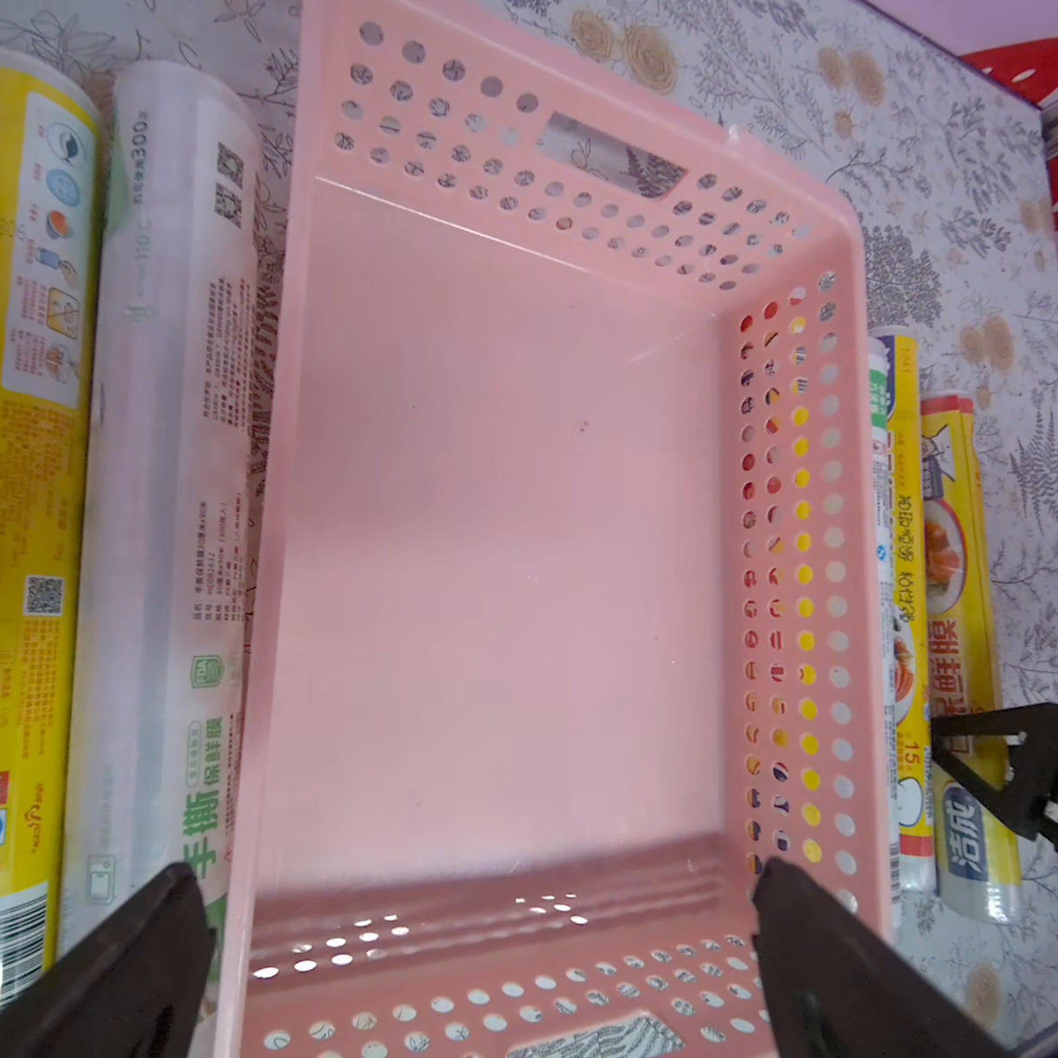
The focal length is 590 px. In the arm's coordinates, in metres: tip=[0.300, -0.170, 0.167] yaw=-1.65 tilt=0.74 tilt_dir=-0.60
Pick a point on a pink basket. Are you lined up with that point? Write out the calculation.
Pink basket: pixel (855, 276)
Going straight down, the gripper lands at: (331, 744)
Gap right in the picture ~ 0.212 m
Gap up in the picture ~ 0.190 m
Picture right, in the arm's axes = (cos(yaw), sin(yaw)) = (cos(-1.65), sin(-1.65)) = (-0.079, -0.997)
Picture up, in the arm's axes = (-sin(yaw), cos(yaw)) = (0.997, -0.079)
Move = gap right * picture right + gap up * picture up = 0.212 * (-0.079, -0.997) + 0.190 * (0.997, -0.079) = (0.173, -0.226) m
New position = tip + move = (0.300, -0.170) + (0.173, -0.226) = (0.473, -0.396) m
Distance to move = sqrt(0.173**2 + (-0.226)**2) = 0.285 m
Lined up (within 0.02 m)? 0.285 >= 0.02, so no
